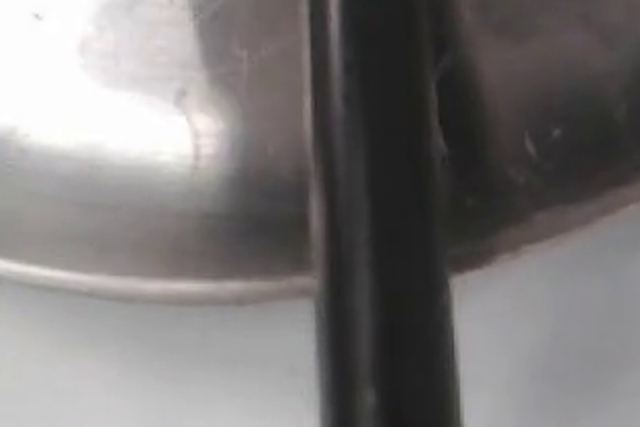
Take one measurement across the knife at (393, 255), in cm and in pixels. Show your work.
Real size: about 1.3 cm
Endpoints: (318, 259), (443, 254)
Size in the image = sqrt((443 - 318)^2 + (259 - 254)^2) = 125 px
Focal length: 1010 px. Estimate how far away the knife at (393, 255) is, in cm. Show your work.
Depth = focal length * real size / size in the image = 1010 * 1.3 / 125 = 10.5 cm
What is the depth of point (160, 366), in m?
0.155
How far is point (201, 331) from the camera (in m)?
0.154
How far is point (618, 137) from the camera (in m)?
0.133
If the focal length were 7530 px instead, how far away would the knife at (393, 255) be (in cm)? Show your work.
Depth = focal length * real size / size in the image = 7530 * 1.3 / 125 = 78.3 cm
